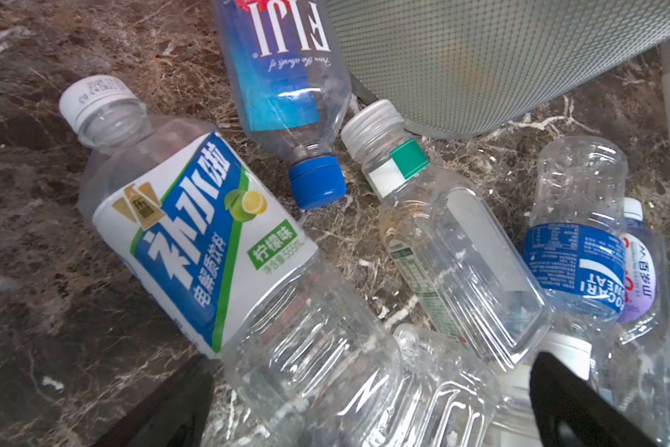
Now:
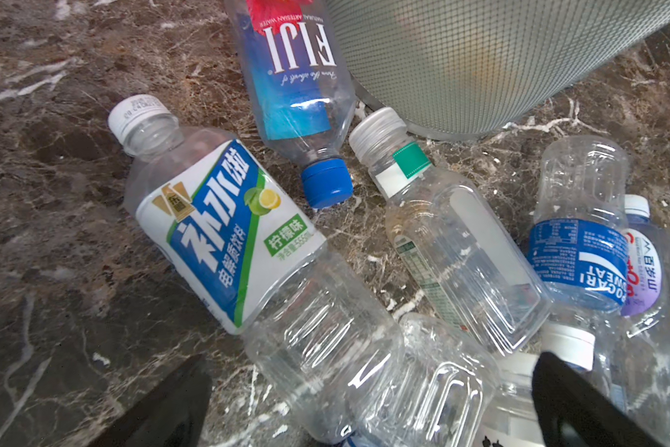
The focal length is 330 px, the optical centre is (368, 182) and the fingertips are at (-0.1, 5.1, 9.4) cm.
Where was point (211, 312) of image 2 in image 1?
[184, 334]
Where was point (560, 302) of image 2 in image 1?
[557, 309]
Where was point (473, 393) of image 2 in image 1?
[475, 415]
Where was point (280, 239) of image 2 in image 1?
[267, 249]
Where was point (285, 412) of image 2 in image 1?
[267, 434]
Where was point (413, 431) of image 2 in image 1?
out of view
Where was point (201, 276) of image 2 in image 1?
[173, 294]
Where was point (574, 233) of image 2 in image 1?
[575, 238]
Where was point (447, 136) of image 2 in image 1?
[444, 134]
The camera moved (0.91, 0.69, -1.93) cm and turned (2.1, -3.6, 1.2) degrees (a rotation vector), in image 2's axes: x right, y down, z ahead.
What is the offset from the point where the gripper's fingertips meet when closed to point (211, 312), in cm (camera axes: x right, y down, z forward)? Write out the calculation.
Same point in image 1: (184, 334)
Lens distortion: small
Corrected for the turn = (184, 334) rotated by (-2.1, 3.6, -1.2) degrees = (211, 347)
Shift in y = 347 - 312 = 35 px
Pixels from centre = 347 - 182 = 165 px
Depth = (focal length * move down - pixels from centre * move ahead) / shift = (330 * 0.69 - 165 * (-1.93)) / 35 = (227.7 - (-318.45)) / 35 = 546.15 / 35 = 15.6 cm
Right of the camera: about -7.4 cm
Down from the camera: about 5.8 cm
Offset = (right, down, depth) - fingertips = (-7.4, 5.8, 15.6) - (-0.1, 5.1, 9.4) = (-7.3, 0.7, 6.2) cm
Between the fingers? no
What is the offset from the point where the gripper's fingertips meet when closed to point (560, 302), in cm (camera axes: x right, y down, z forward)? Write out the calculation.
Same point in image 1: (557, 309)
Lens distortion: small
Corrected for the turn = (557, 309) rotated by (-2.1, 3.6, -1.2) degrees = (592, 324)
Shift in x = 592 - 560 = 32 px
Pixels from centre = 592 - 368 = 224 px
Depth = (focal length * move right - pixels from centre * move ahead) / shift = (330 * 0.91 - 224 * (-1.93)) / 32 = (300.3 - (-432.32)) / 32 = 732.62 / 32 = 22.9 cm
Right of the camera: about 13.3 cm
Down from the camera: about 7.8 cm
Offset = (right, down, depth) - fingertips = (13.3, 7.8, 22.9) - (-0.1, 5.1, 9.4) = (13.4, 2.7, 13.5) cm
Between the fingers? no
